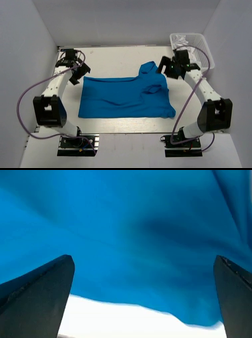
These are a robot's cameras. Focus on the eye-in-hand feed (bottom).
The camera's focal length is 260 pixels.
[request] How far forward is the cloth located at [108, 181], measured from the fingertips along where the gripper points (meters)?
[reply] Approximately 0.073 meters.
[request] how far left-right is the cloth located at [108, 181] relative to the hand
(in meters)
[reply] 0.029 meters to the left.
